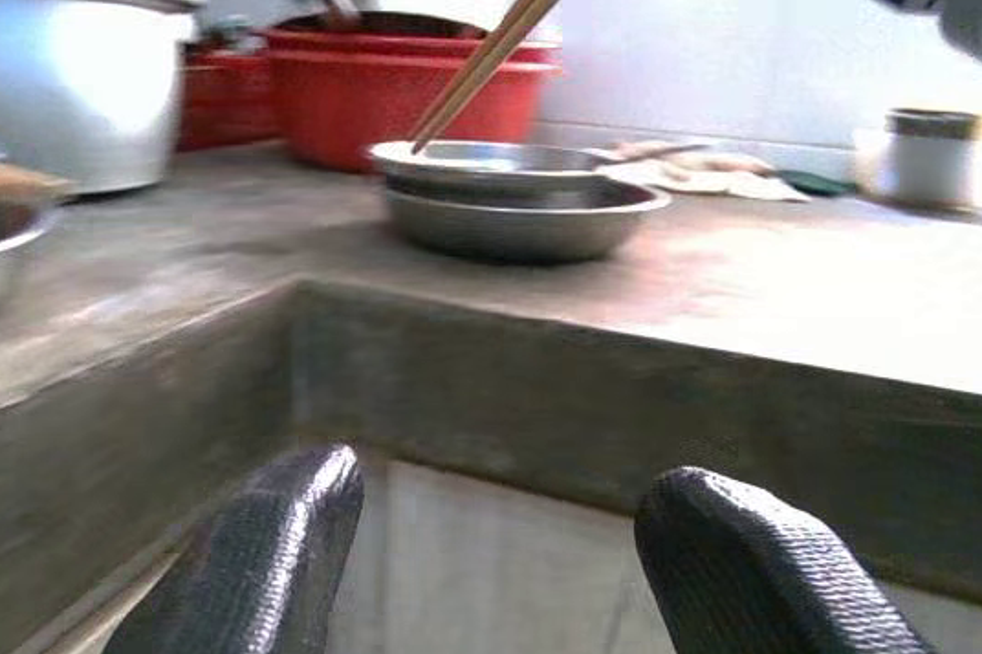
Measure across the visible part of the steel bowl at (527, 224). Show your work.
Real span ≈ 12.5 cm
Edge pixels: (397, 227), (640, 223)
Span in pixels = sqrt((640 - 397)^2 + (227 - 223)^2) = 243 px
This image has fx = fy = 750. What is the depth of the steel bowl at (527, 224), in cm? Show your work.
Distance = focal length * real span / span in pixels = 750 * 12.5 / 243 = 38.6 cm
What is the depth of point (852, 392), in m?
0.268
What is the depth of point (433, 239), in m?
0.385
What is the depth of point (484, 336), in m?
0.313
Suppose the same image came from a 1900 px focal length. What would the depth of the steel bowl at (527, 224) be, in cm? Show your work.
Distance = focal length * real span / span in pixels = 1900 * 12.5 / 243 = 97.7 cm
